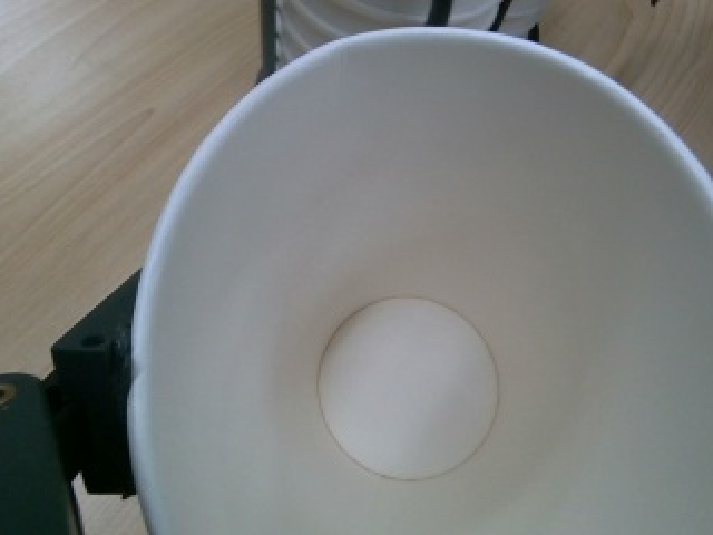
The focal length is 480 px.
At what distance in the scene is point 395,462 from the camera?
138 millimetres

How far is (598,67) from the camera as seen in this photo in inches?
12.43

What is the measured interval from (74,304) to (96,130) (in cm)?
8.9

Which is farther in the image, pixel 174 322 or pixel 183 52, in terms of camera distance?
pixel 183 52

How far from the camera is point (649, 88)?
1.040 feet

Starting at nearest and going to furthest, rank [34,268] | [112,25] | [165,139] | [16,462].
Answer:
[16,462]
[34,268]
[165,139]
[112,25]

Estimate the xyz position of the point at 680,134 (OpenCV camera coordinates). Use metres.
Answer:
(0.206, -0.084, 0.304)

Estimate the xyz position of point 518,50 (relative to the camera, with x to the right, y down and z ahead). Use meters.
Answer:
(0.025, -0.034, 0.075)

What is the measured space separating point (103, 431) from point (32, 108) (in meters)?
0.226

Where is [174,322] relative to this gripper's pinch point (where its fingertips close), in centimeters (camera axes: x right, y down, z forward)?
(-3.8, 0.2, -4.1)

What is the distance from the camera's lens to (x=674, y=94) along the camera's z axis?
1.046ft

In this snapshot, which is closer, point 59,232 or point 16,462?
point 16,462

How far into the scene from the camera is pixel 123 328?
0.068 metres

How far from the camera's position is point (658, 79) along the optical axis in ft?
1.060

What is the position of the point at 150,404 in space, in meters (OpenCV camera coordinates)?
(-0.028, 0.019, 0.065)

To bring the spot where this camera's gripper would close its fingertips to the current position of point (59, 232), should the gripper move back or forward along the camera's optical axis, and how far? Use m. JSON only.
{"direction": "forward", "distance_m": 0.095}

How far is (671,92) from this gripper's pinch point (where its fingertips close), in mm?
313

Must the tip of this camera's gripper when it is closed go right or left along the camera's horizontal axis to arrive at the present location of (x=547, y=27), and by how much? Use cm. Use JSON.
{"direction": "right", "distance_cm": 11.8}

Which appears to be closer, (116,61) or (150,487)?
(150,487)

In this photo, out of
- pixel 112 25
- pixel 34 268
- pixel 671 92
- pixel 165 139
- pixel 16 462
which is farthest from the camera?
pixel 671 92

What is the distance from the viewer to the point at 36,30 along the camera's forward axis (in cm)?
24.8

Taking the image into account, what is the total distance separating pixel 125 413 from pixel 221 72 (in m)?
0.233

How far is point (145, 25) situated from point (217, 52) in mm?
42

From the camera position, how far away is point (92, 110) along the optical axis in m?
0.235

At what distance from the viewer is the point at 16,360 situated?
185mm
